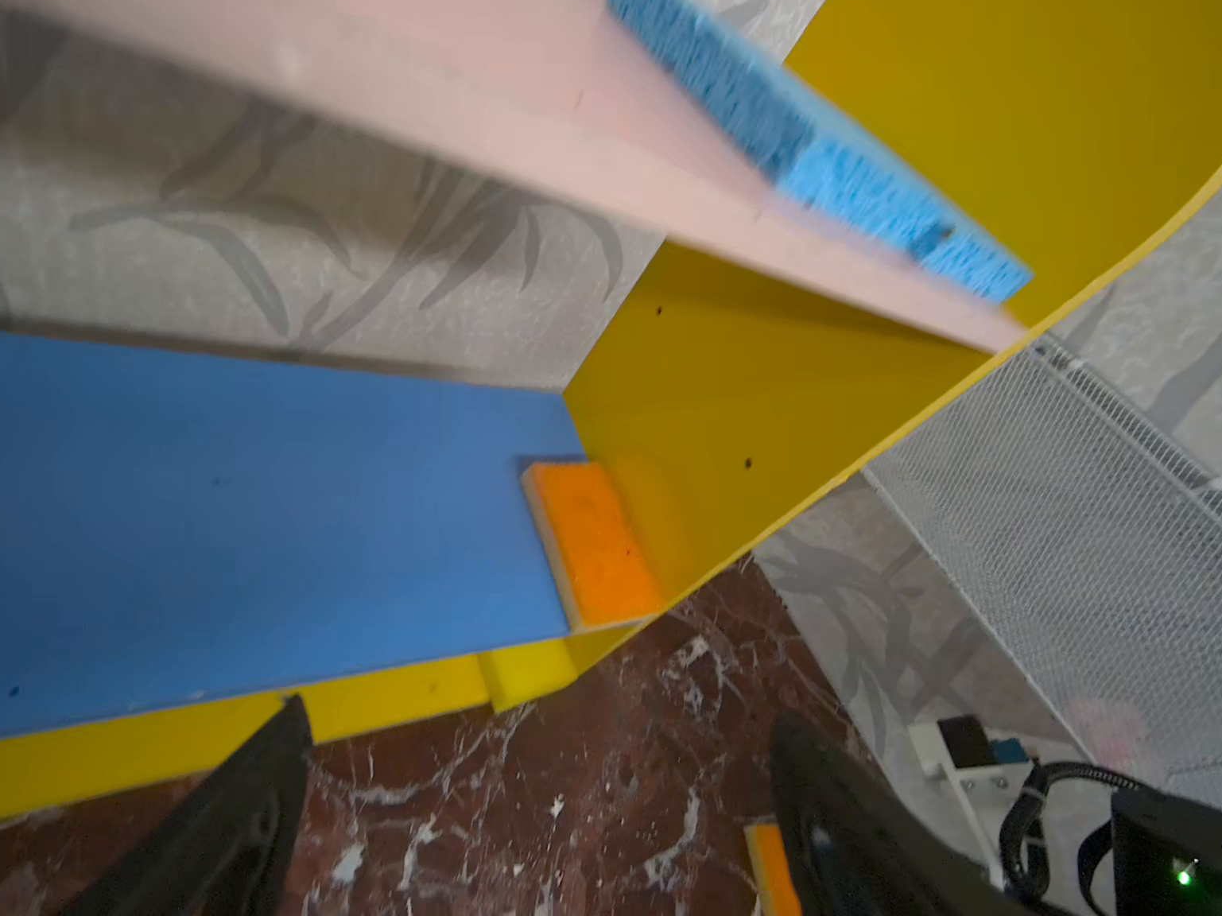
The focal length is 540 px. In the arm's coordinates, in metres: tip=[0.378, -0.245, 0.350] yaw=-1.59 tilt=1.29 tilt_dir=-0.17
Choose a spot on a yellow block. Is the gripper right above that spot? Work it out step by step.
Yellow block: at (525, 672)
Going straight down, the gripper lands at: (311, 903)
Offset right in the image ~ 0.144 m
Offset up in the image ~ 0.152 m
Image right, in the arm's axes = (cos(yaw), sin(yaw)) = (cos(-1.59), sin(-1.59)) = (-0.019, -1.000)
Image up, in the arm's axes = (-sin(yaw), cos(yaw)) = (1.000, -0.019)
Move = offset right * image right + offset up * image up = 0.144 * (-0.019, -1.000) + 0.152 * (1.000, -0.019) = (0.149, -0.147) m
New position = tip + move = (0.378, -0.245) + (0.149, -0.147) = (0.527, -0.392) m
Length of the move = sqrt(0.149**2 + (-0.147)**2) = 0.209 m
Lined up (within 0.02 m)? 0.209 >= 0.02, so no
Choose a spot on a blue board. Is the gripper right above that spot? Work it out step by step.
Blue board: at (108, 499)
Going straight down, the gripper lands at: (311, 903)
Offset right in the image ~ -0.141 m
Offset up in the image ~ 0.144 m
Image right, in the arm's axes = (cos(yaw), sin(yaw)) = (cos(-1.59), sin(-1.59)) = (-0.019, -1.000)
Image up, in the arm's axes = (-sin(yaw), cos(yaw)) = (1.000, -0.019)
Move = offset right * image right + offset up * image up = -0.141 * (-0.019, -1.000) + 0.144 * (1.000, -0.019) = (0.147, 0.138) m
New position = tip + move = (0.378, -0.245) + (0.147, 0.138) = (0.525, -0.107) m
Length of the move = sqrt(0.147**2 + 0.138**2) = 0.202 m
Lined up (within 0.02 m)? 0.202 >= 0.02, so no
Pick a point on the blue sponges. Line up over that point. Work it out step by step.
Blue sponges: at (809, 143)
Going straight down, the gripper lands at: (311, 903)
Offset right in the image ~ 0.039 m
Offset up in the image ~ 0.115 m
Image right, in the arm's axes = (cos(yaw), sin(yaw)) = (cos(-1.59), sin(-1.59)) = (-0.019, -1.000)
Image up, in the arm's axes = (-sin(yaw), cos(yaw)) = (1.000, -0.019)
Move = offset right * image right + offset up * image up = 0.039 * (-0.019, -1.000) + 0.115 * (1.000, -0.019) = (0.114, -0.041) m
New position = tip + move = (0.378, -0.245) + (0.114, -0.041) = (0.492, -0.286) m
Length of the move = sqrt(0.114**2 + (-0.041)**2) = 0.121 m
Already lined up (within 0.02 m)? 0.121 >= 0.02, so no
